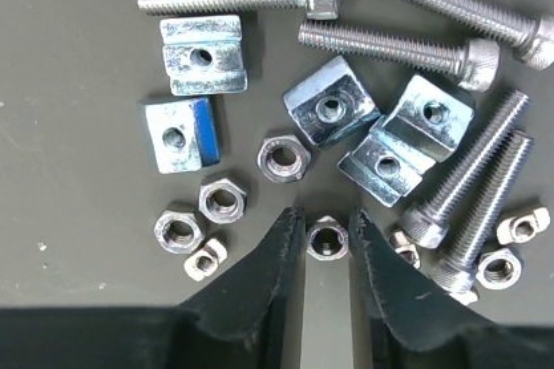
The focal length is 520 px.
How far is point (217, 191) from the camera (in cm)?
14.8
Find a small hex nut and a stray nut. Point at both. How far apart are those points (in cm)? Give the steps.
Small hex nut: pixel (178, 231), depth ≈ 15.4 cm
Stray nut: pixel (205, 262), depth ≈ 15.5 cm
Gap in the image plane ≈ 1.2 cm
Depth gap = 15.5 − 15.4 = 0.1 cm
Total distance = √(gap in the image plane² + depth gap²) = √(1.2² + 0.1²) = 1.2 cm
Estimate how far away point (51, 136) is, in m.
0.14
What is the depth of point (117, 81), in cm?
13.7
